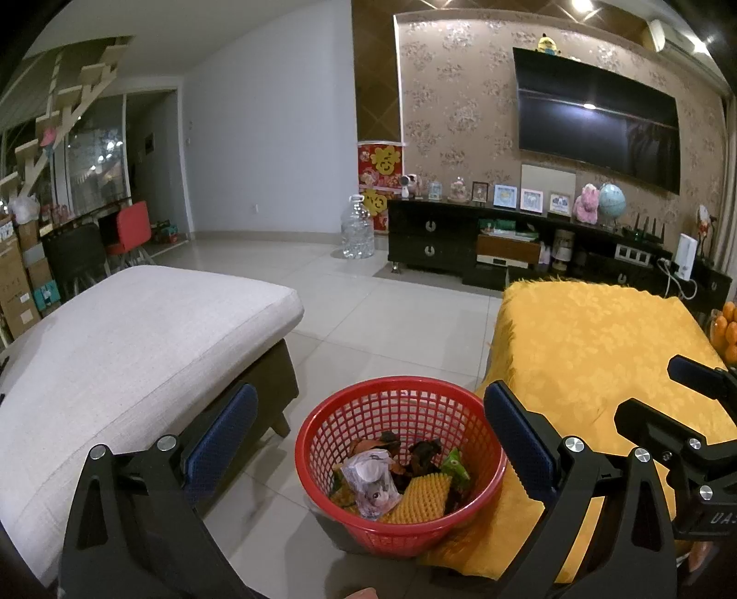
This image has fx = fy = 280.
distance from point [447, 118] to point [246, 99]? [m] 1.888m
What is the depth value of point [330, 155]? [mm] 1966mm
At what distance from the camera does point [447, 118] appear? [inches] 59.4in
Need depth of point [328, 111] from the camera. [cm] 179.1cm
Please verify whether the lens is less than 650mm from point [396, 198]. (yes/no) no
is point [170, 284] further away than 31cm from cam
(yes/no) yes
